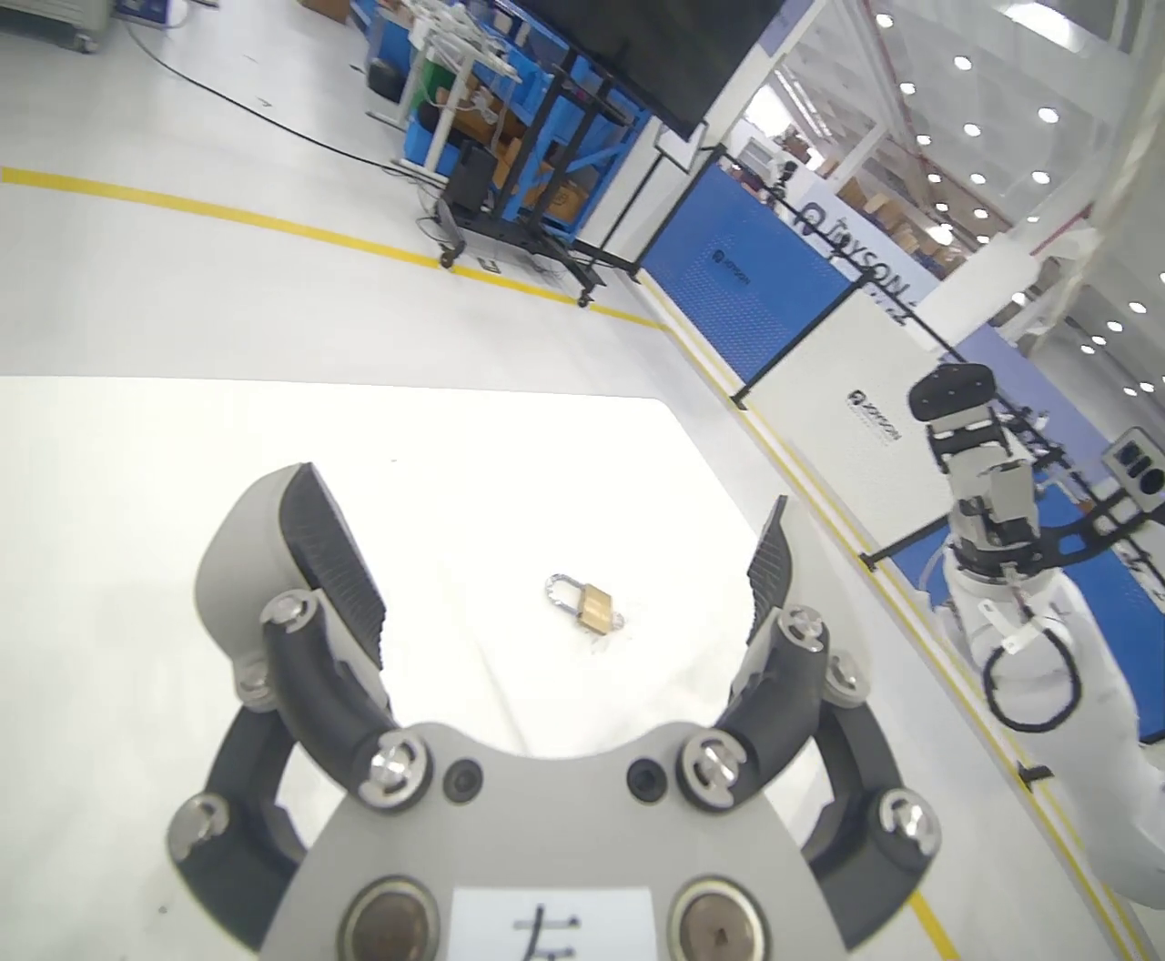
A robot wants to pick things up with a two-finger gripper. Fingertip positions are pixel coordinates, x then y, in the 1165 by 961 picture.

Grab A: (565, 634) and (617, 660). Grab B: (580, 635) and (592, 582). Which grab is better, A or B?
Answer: B

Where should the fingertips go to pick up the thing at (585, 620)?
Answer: [[569, 600], [619, 622]]

